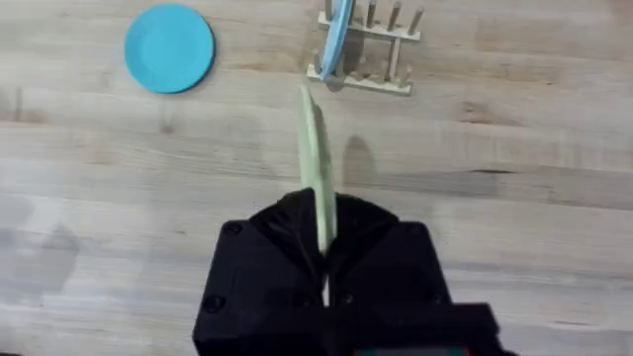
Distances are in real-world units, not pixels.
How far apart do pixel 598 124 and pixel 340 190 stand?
0.323 metres

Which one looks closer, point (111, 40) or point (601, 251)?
point (601, 251)

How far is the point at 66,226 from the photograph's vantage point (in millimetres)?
454

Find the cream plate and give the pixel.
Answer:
(316, 148)

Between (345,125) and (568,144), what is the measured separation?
27.0 centimetres

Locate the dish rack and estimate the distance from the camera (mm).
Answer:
(368, 54), 454 mm

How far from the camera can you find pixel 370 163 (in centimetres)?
44.6

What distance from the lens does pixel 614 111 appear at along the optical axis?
43.8 centimetres

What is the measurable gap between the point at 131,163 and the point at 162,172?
4.2 centimetres

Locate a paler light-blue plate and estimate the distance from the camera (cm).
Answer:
(337, 36), 34.6 cm

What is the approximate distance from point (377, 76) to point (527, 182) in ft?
0.729

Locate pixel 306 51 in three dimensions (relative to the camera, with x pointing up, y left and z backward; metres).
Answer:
(0.153, 0.018, -0.458)

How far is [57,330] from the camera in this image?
0.446 metres

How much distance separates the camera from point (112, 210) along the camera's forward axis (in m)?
0.453

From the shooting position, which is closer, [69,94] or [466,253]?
[466,253]

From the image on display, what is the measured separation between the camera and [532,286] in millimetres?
429

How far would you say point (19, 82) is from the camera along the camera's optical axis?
469 millimetres

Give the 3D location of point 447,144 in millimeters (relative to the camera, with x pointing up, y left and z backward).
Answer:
(34, -155, -444)

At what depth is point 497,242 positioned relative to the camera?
434 millimetres
